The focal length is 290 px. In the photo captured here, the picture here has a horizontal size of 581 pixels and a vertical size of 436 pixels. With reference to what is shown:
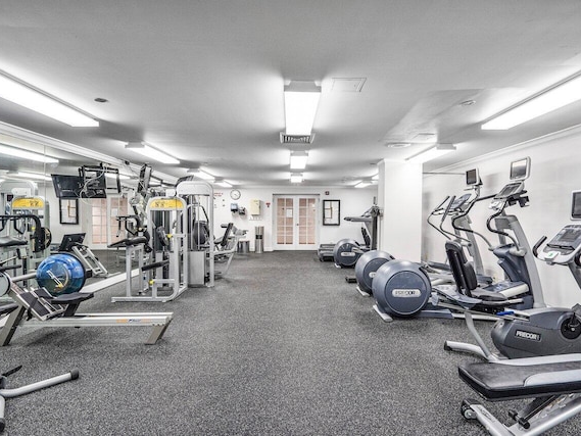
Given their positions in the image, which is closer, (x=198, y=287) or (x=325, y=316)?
(x=325, y=316)

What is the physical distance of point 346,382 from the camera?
2.32 metres

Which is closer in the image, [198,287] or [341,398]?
[341,398]

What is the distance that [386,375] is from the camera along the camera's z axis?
243 centimetres

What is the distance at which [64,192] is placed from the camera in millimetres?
5420

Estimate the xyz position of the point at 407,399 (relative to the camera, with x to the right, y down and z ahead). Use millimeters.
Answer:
(874, 1348, 2099)

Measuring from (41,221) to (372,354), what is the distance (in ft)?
16.7

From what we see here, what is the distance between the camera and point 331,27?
1.73m

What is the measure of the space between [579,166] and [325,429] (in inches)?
168

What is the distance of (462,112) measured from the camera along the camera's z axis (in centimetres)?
317

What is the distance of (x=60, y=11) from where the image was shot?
1636 millimetres

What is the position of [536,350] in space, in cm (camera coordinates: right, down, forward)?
(211, 114, 240)

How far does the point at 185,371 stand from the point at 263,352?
73cm

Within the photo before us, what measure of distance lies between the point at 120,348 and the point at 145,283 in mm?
2522

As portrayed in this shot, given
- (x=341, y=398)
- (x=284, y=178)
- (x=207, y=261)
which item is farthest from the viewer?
(x=284, y=178)

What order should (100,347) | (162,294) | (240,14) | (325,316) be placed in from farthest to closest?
(162,294) → (325,316) → (100,347) → (240,14)

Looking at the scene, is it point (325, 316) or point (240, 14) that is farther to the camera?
point (325, 316)

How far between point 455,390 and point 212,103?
11.1 ft

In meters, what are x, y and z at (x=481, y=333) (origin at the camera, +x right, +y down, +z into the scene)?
(2.24, 1.35, 3.30)

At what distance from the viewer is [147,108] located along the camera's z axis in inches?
123

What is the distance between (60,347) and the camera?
298 cm

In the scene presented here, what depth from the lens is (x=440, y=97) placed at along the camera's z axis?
9.11ft

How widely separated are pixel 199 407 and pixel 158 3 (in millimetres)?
2551
